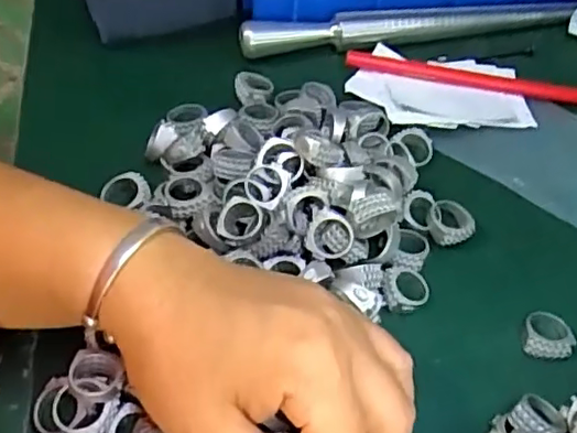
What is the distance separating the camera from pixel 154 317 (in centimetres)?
22.2

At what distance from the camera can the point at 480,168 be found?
368 millimetres

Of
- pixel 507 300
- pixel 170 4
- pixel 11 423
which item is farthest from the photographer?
pixel 170 4

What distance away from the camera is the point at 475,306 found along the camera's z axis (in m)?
0.320

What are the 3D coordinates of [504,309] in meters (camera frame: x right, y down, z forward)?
(0.106, 0.045, 0.320)

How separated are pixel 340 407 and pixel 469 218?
0.505 feet

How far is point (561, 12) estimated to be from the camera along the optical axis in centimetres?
43.0

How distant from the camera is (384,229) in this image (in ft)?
1.055

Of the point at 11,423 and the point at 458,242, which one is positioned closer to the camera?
the point at 11,423

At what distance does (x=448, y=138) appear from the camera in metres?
0.376

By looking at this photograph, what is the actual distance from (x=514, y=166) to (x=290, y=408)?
21.4 centimetres

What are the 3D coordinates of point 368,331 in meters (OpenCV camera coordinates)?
(0.030, 0.044, 0.251)

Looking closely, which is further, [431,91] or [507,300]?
[431,91]

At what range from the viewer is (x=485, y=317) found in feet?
1.041

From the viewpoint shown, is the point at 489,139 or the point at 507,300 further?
the point at 489,139

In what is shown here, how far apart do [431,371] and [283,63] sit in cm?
21.6

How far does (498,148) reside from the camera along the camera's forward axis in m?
0.372

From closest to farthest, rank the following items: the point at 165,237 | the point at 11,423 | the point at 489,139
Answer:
the point at 165,237, the point at 11,423, the point at 489,139

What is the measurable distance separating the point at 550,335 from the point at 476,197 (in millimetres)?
86

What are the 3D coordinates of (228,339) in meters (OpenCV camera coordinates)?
(-0.020, 0.041, 0.218)

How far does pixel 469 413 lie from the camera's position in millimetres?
291

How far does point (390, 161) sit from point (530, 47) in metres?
0.162

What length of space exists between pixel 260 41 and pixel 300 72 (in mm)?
34
